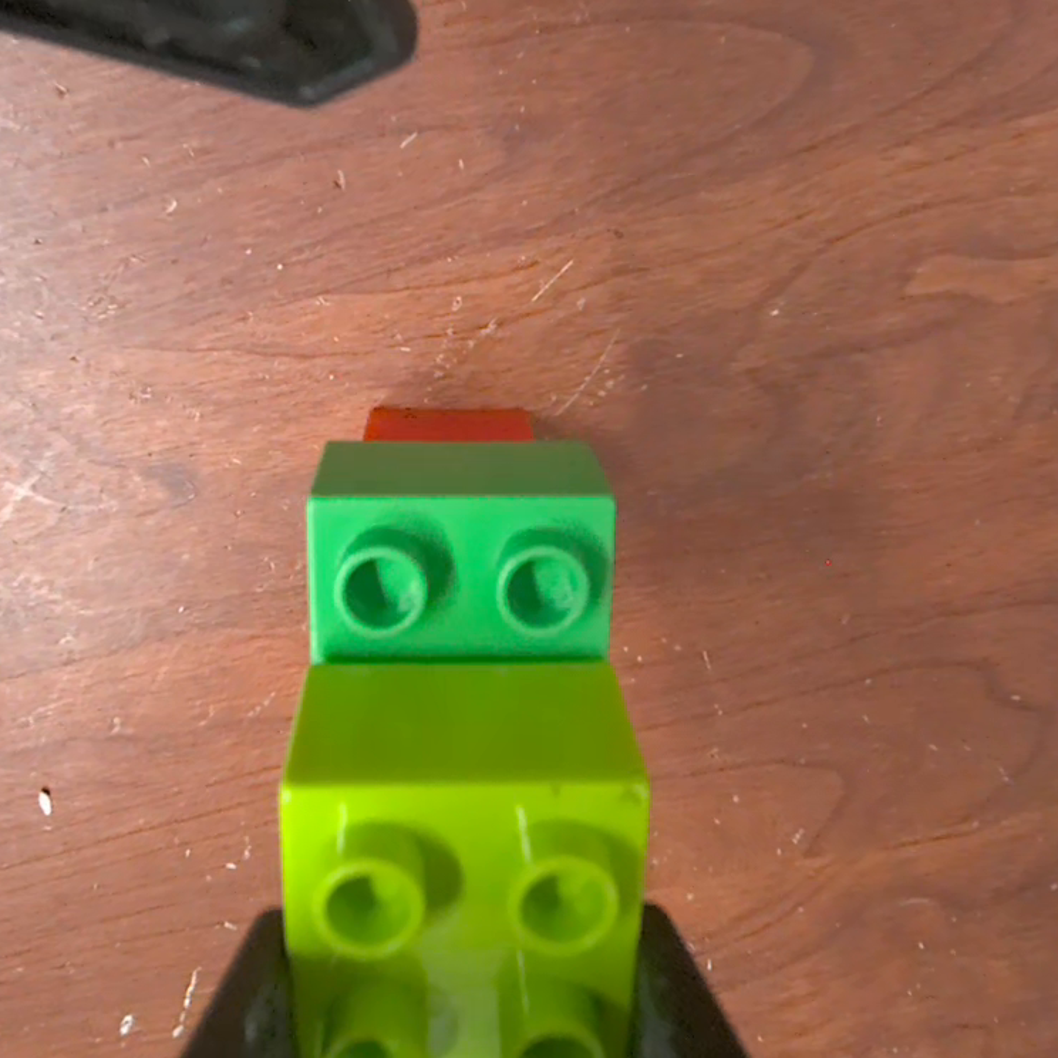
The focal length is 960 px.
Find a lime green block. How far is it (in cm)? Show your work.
Position in the image: (461, 802)
Edges: (293, 976), (632, 976)
Size in pixels = 632 - 293 = 339 px
Physical size ≈ 3.1 cm
Distance from the camera = focal length · physical size / size in pixels = 960 · 3.1 / 339 = 8.8 cm
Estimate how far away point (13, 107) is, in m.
0.176
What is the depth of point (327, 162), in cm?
18.0
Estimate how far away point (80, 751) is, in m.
0.210
